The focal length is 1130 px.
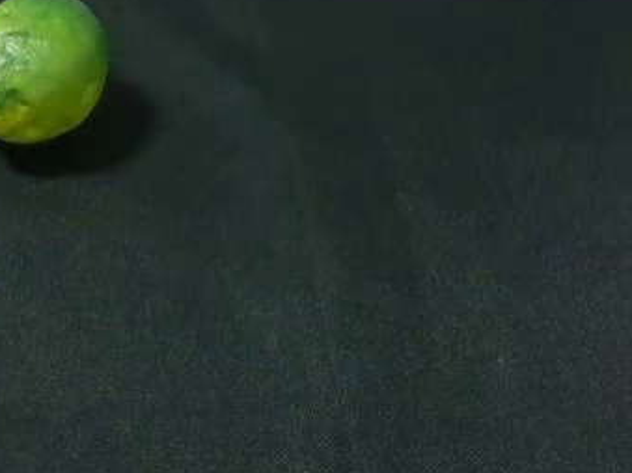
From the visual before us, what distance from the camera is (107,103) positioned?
0.574 meters

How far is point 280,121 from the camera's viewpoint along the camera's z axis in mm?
585

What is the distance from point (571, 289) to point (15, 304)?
0.251 meters

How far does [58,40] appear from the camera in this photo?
1.697 feet

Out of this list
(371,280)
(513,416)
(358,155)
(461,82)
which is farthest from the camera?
(461,82)

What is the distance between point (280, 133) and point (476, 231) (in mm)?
112

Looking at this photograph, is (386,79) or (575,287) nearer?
(575,287)

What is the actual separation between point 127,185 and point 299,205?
0.269ft

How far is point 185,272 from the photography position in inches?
19.78

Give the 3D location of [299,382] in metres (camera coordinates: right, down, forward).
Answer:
(-0.007, 0.061, 0.469)

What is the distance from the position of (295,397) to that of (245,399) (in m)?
0.021

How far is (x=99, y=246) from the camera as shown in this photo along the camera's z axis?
0.505 m

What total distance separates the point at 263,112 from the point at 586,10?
23.2 cm

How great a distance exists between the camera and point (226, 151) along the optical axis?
562 mm

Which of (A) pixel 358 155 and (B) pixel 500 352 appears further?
(A) pixel 358 155

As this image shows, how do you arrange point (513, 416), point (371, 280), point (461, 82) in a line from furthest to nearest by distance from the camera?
point (461, 82), point (371, 280), point (513, 416)

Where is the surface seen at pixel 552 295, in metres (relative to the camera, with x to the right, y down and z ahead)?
(0.109, 0.027, 0.527)

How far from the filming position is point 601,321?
0.520 meters

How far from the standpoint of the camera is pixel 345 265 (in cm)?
52.0

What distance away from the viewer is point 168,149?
557 millimetres

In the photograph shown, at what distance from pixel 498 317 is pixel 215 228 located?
135 mm

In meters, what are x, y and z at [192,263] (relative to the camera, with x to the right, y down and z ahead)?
(-0.055, 0.012, 0.507)

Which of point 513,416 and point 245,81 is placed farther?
point 245,81
